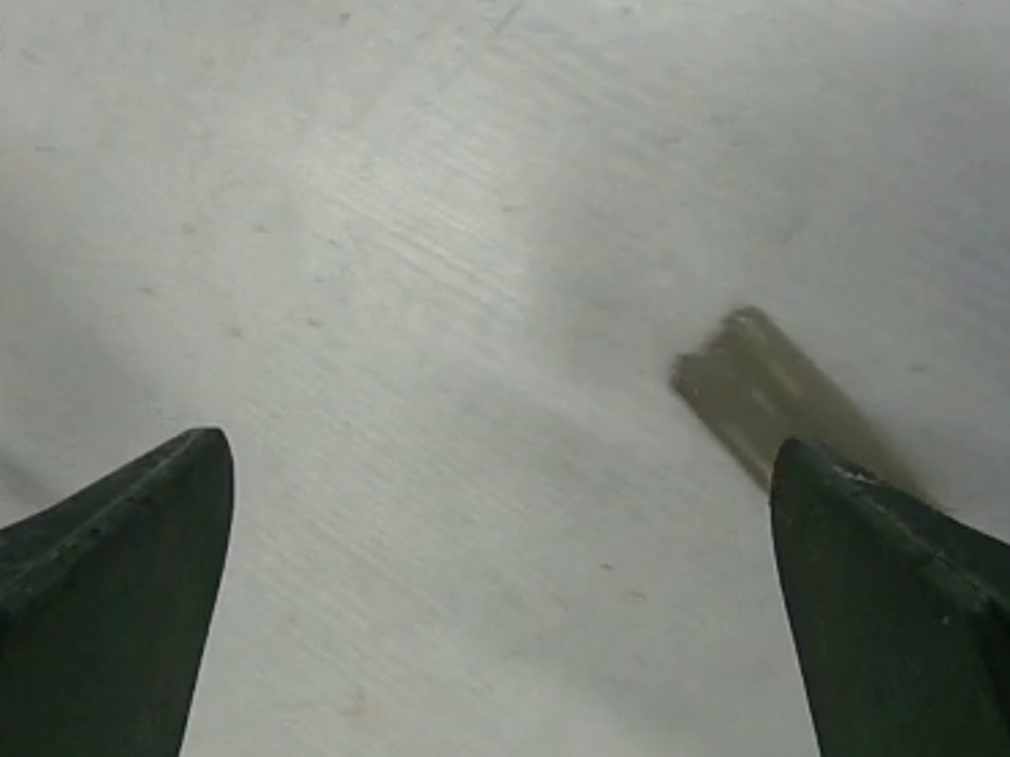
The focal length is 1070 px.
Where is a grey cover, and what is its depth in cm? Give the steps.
Location: (783, 392)
Edge pixels: (750, 473), (840, 391)
Apparent size = sqrt((840 - 750)^2 + (473 - 391)^2) = 122 px
Actual size: about 2.5 cm
Depth = focal length * actual size / apparent size = 1070 * 2.5 / 122 = 21.9 cm
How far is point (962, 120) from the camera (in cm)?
18.9
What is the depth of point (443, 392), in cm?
23.1
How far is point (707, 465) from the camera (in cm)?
21.8
